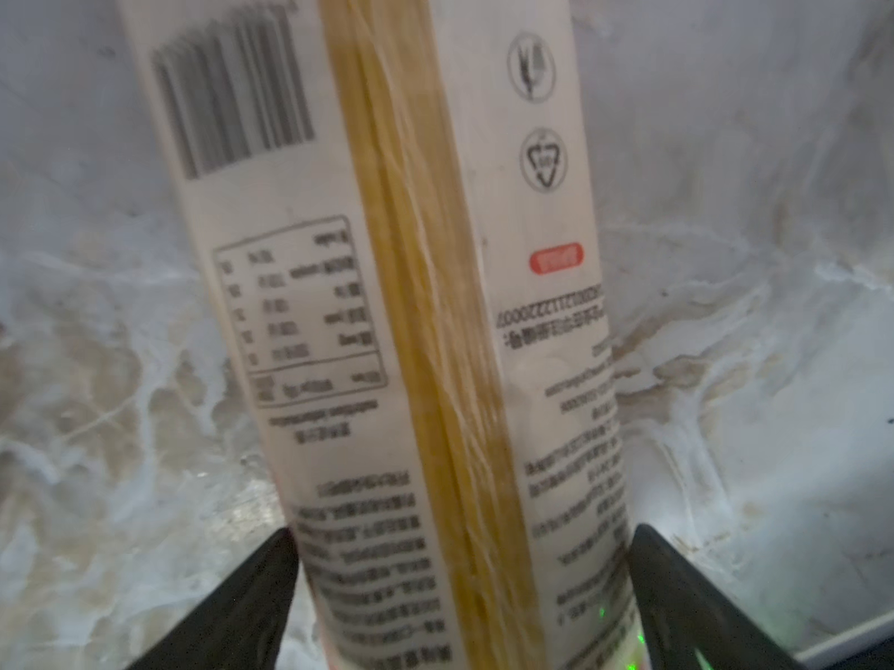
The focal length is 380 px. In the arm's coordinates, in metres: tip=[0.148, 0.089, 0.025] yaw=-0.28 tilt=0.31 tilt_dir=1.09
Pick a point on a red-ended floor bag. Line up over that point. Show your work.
Red-ended floor bag: pixel (400, 290)
Spot straight below the gripper: (459, 546)
Error right in the picture ≈ -0.011 m
Error up in the picture ≈ 0.061 m
Picture right, in the arm's axes = (cos(yaw), sin(yaw)) = (cos(-0.28), sin(-0.28)) = (0.961, -0.276)
Picture up, in the arm's axes = (-sin(yaw), cos(yaw)) = (0.276, 0.961)
Move = error right × picture right + error up × picture up = -0.011 × (0.961, -0.276) + 0.061 × (0.276, 0.961) = (0.006, 0.062) m
Goal = tip + move = (0.148, 0.089) + (0.006, 0.062) = (0.154, 0.151) m
Length of the move = √(0.006² + 0.062²) = 0.062 m
Lined up already (within 0.02 m)? 0.062 ≥ 0.02, so no
